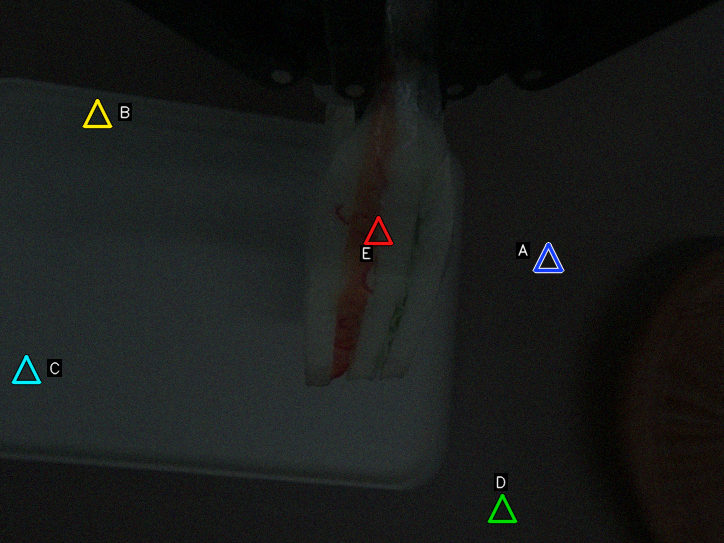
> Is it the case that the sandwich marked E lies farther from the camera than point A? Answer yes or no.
No.
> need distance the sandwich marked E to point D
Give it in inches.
11.3in.
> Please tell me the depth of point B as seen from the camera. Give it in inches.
13.3in.
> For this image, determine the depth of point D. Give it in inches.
12.7in.
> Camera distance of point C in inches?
11.9in.
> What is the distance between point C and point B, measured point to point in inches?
7.7in.
